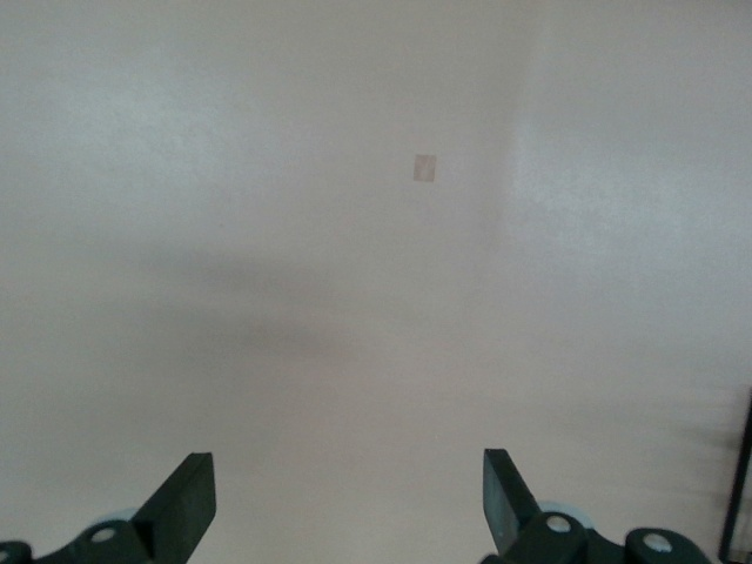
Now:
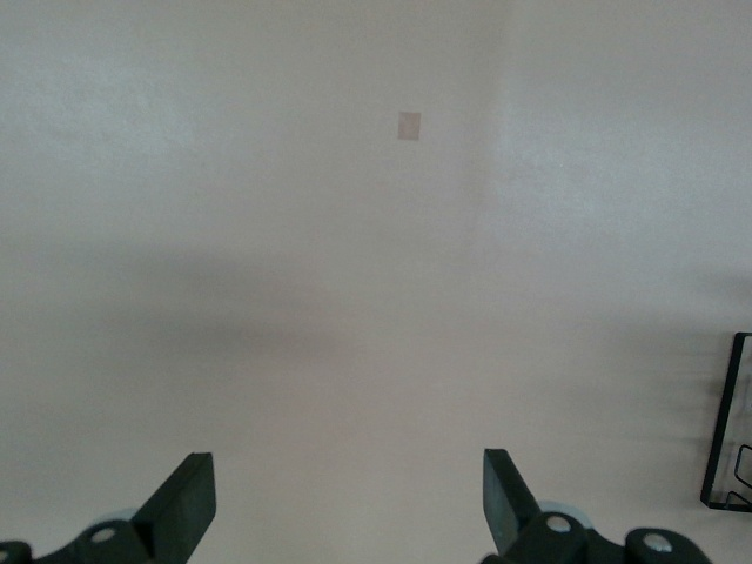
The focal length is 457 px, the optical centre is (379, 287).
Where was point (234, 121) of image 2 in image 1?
[260, 160]
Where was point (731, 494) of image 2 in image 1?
[750, 554]
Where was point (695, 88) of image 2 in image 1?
[712, 138]
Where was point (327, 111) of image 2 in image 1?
[347, 152]
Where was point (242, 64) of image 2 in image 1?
[270, 107]
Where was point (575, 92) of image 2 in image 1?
[589, 139]
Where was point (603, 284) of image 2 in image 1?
[614, 329]
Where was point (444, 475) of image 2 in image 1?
[449, 510]
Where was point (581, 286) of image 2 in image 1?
[591, 329]
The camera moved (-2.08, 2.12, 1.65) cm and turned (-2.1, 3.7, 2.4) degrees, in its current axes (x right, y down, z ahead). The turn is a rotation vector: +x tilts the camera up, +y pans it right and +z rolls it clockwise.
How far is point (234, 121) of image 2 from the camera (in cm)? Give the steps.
In image 1: (260, 160)
Lens distortion: small
Without the rotation = (260, 160) rotated by (2.1, -3.7, -2.4) degrees = (221, 145)
Disparity in y = 145 − 121 = 24 px
Pixels from centre = 145 − 287 = -142 px
Depth = (focal length × move down − pixels from centre × move ahead) ÷ disparity = (457 × 2.12 − (-142) × 1.65) ÷ 24 = (968.84 − (-234.3)) ÷ 24 = 1203.14 ÷ 24 = 50.1 cm
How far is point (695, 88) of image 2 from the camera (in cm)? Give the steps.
In image 1: (712, 138)
Lens distortion: small
Without the rotation = (712, 138) rotated by (2.1, -3.7, -2.4) degrees = (666, 113)
Disparity in x = 666 − 695 = -29 px
Pixels from centre = 666 − 379 = 287 px
Depth = (focal length × move right − pixels from centre × move ahead) ÷ disparity = (457 × (-2.08) − 287 × 1.65) ÷ (-29) = (-950.56 − 473.55) ÷ (-29) = -1424.11 ÷ (-29) = 49.1 cm
